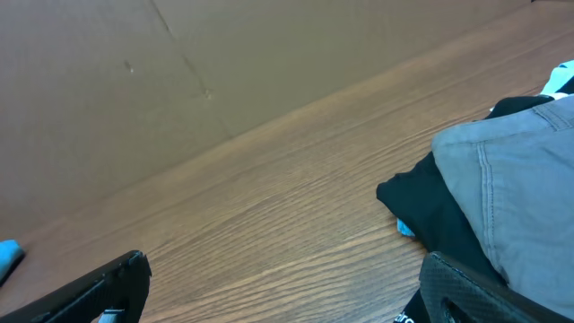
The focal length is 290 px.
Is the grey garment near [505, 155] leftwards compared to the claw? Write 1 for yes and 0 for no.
0

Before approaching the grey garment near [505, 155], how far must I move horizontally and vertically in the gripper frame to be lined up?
Right: 198 mm, then down: 33 mm.

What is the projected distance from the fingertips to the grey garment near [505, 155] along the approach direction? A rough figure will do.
Approximately 168 mm.

